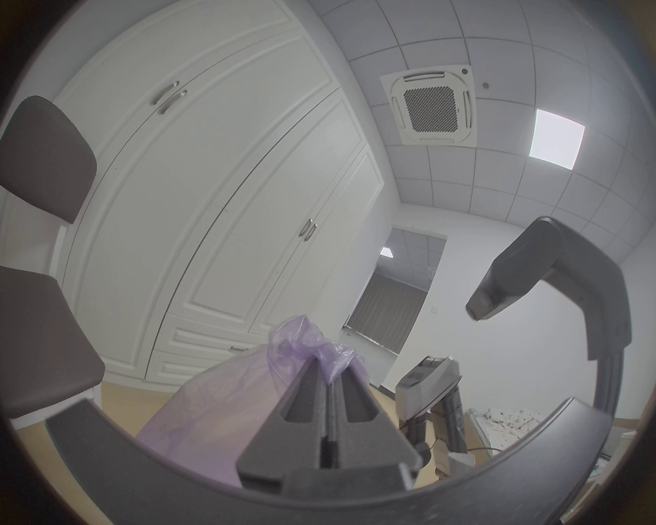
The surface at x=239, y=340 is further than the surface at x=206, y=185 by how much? 27.5 cm
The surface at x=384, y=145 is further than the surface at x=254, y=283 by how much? 134.4 cm
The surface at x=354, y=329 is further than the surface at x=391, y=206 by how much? 374.3 cm
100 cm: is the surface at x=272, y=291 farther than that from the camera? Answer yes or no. no
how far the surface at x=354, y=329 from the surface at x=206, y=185 676.7 cm
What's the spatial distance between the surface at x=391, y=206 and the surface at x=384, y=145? 98.8 cm
